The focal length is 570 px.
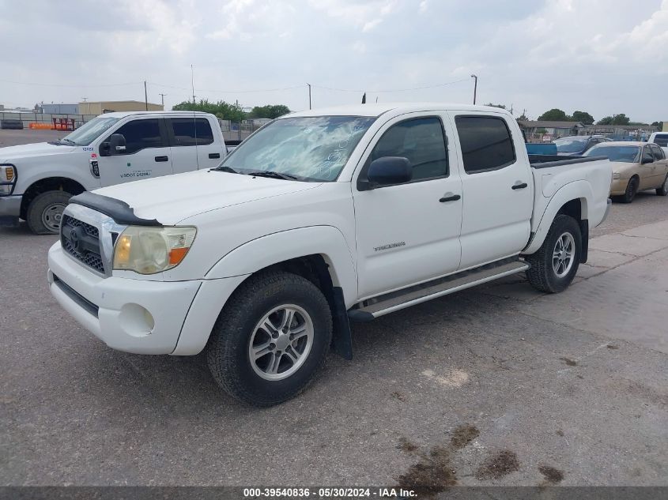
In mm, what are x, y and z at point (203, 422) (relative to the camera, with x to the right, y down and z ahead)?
(-784, 1040, 3400)

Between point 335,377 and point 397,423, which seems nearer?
point 397,423

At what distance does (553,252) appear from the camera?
5.76 meters

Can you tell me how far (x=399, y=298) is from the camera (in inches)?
165

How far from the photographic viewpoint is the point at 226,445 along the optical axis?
3.16 meters

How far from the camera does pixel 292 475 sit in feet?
9.51

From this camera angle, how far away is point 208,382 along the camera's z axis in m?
3.90

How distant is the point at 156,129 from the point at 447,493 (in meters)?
8.10

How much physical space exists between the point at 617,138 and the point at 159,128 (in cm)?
3213

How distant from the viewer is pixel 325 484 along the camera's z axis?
2.83 meters

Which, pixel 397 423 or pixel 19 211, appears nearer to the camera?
pixel 397 423

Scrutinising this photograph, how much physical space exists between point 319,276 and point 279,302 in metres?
0.50

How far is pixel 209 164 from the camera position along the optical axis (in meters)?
9.83

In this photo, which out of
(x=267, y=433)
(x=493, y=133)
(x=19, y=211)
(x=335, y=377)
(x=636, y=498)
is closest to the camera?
(x=636, y=498)

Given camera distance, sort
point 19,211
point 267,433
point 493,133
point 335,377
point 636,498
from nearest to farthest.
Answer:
point 636,498 < point 267,433 < point 335,377 < point 493,133 < point 19,211

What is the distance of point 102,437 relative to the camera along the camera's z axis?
10.6ft

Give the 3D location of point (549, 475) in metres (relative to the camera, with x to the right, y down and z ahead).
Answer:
(1.11, 1.17, 2.92)

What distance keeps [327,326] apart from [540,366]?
1.69 m

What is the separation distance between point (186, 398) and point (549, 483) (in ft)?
7.25

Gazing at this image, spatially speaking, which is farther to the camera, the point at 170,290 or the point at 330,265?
the point at 330,265

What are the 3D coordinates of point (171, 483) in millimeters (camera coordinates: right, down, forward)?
(-812, 1169, 2838)

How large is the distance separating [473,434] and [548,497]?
1.94ft

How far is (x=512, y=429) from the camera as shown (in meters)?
3.34
